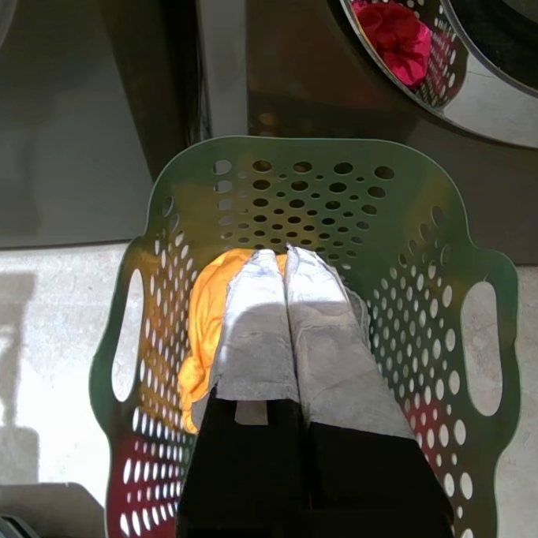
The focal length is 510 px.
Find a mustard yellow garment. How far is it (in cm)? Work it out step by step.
Position in the image: (208, 297)
Edge pixels: (180, 405), (229, 250)
Size in pixels = √((229 − 180)² + (405 − 250)²) = 163 px
Physical size ≈ 18.9 cm
Depth = focal length × physical size ÷ size in pixels = 510 × 18.9 ÷ 163 = 59.1 cm
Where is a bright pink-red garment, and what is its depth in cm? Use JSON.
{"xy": [397, 32], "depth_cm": 36.3}
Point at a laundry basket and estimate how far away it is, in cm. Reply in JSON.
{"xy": [349, 198], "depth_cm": 52.3}
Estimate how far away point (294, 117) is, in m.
0.47
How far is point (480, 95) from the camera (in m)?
0.40
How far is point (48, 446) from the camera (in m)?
0.64
